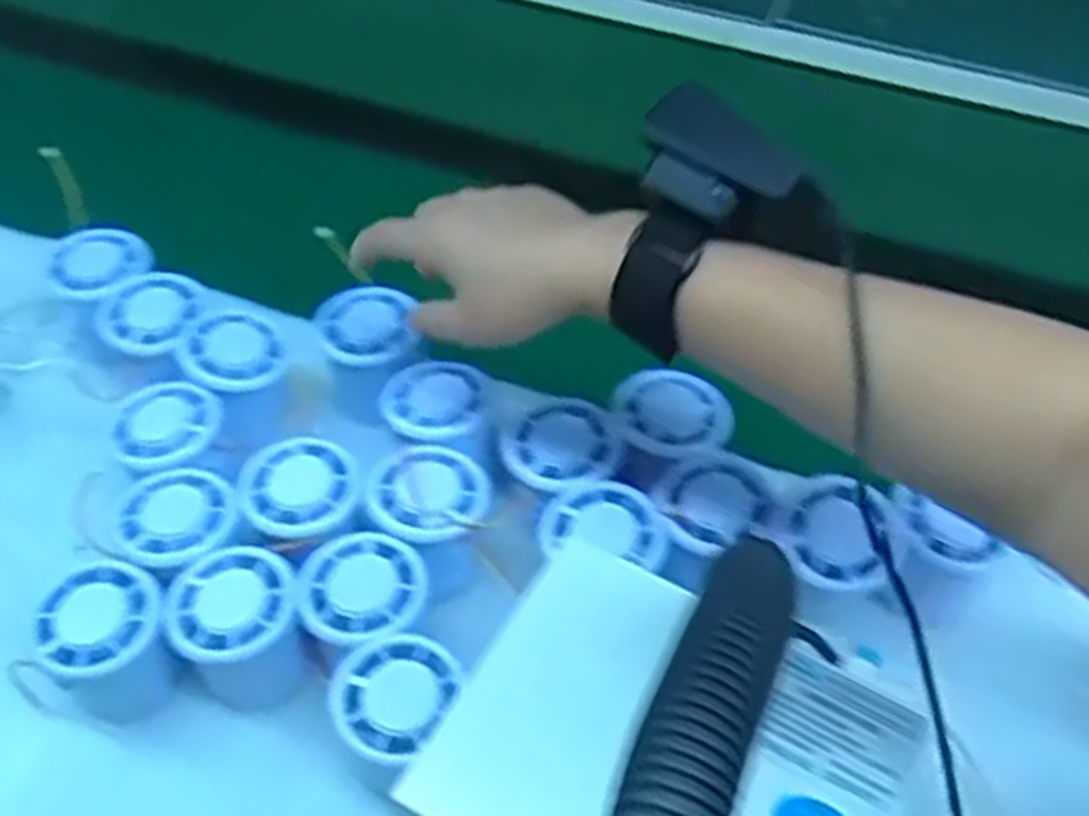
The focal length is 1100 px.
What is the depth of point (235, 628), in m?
0.473
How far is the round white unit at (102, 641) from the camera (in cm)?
49.5
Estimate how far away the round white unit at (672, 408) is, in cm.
54.7
